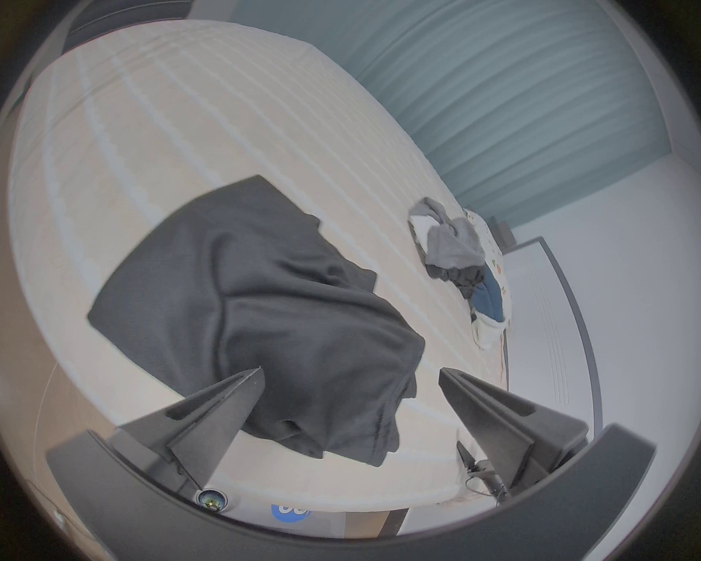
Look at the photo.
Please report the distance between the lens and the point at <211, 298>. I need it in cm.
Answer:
12.3 cm
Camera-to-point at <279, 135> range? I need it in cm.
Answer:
24.3 cm
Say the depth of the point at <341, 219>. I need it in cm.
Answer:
27.3 cm
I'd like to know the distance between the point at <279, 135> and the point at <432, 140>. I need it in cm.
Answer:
140.4 cm
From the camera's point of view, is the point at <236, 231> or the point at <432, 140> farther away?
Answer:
The point at <432, 140>
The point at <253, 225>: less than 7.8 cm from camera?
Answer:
No
